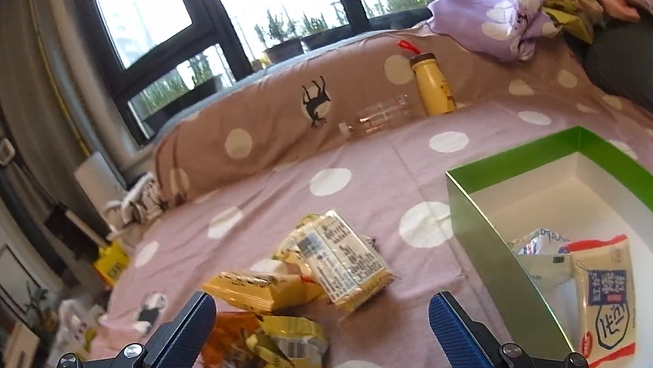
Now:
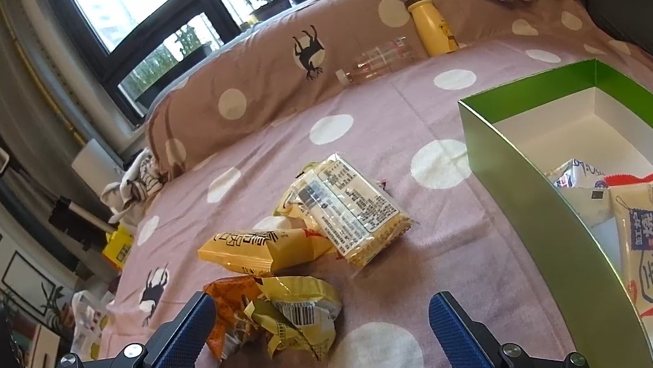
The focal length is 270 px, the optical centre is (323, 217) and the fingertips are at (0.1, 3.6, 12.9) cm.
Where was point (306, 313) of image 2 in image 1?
[299, 348]
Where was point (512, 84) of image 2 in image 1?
[497, 155]
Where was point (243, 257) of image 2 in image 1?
[246, 296]
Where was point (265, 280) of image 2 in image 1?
[266, 318]
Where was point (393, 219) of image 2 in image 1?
[379, 274]
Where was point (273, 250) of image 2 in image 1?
[274, 293]
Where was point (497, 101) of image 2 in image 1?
[482, 171]
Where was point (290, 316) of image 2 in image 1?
[284, 350]
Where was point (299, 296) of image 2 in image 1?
[293, 333]
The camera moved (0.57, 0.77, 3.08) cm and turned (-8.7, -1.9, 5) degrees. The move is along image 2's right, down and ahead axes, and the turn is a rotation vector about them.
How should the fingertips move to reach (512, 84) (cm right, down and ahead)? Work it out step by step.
Match in image 1: (497, 155)
Lens distortion: too large to triangulate
Estimated depth ≈ 16.4 cm
Right of the camera ≈ 15.8 cm
Down from the camera ≈ -11.1 cm
From the fingertips = (right, down, depth) - fingertips = (15.8, -11.1, 16.4) - (0.1, 3.6, 12.9) = (15.7, -14.7, 3.5) cm
Between the fingers? no
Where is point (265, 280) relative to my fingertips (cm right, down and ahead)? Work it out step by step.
Match in image 1: (266, 318)
Lens distortion: too large to triangulate
Estimated depth ≈ 15.7 cm
Right of the camera ≈ -3.5 cm
Down from the camera ≈ 3.8 cm
From the fingertips = (right, down, depth) - fingertips = (-3.5, 3.8, 15.7) - (0.1, 3.6, 12.9) = (-3.6, 0.2, 2.8) cm
Between the fingers? no
